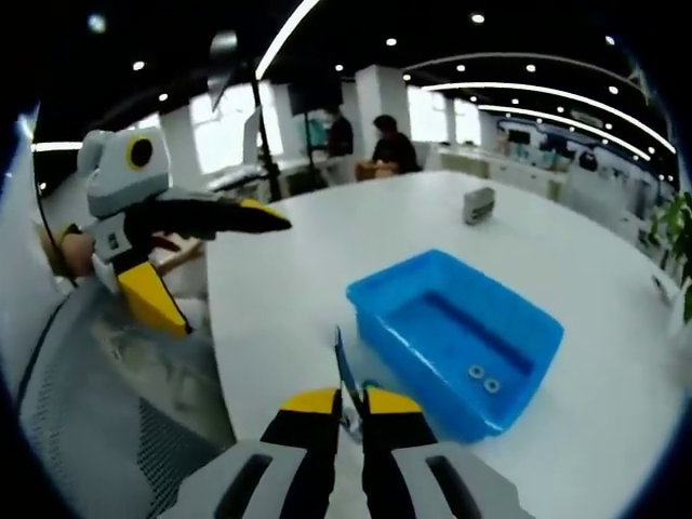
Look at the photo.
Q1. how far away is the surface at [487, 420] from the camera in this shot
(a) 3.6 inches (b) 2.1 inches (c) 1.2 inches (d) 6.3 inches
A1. a

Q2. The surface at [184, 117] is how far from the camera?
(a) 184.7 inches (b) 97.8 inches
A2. b

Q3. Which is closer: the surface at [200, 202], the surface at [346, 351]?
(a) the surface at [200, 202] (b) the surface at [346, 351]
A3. a

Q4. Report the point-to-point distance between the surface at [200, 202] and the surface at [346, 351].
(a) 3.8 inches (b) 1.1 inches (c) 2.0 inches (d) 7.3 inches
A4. d

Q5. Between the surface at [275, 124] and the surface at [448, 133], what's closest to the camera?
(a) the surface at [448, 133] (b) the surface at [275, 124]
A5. b

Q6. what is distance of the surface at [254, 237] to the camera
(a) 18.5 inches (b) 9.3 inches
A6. a

